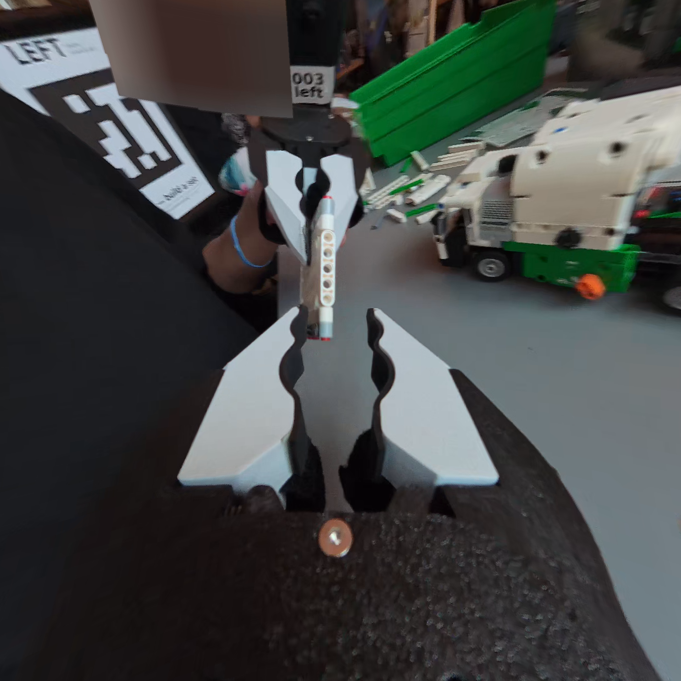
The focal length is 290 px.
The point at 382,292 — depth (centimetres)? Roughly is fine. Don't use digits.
Thirty centimetres
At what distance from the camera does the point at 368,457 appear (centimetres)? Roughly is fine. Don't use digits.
Nineteen centimetres
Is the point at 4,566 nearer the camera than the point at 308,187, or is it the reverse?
The point at 4,566
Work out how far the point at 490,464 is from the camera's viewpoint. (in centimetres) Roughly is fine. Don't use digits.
Seven centimetres
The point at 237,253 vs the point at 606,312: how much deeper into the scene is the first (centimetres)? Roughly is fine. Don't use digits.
Seventeen centimetres
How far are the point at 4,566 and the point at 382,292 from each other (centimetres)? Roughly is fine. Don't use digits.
Thirty-one centimetres
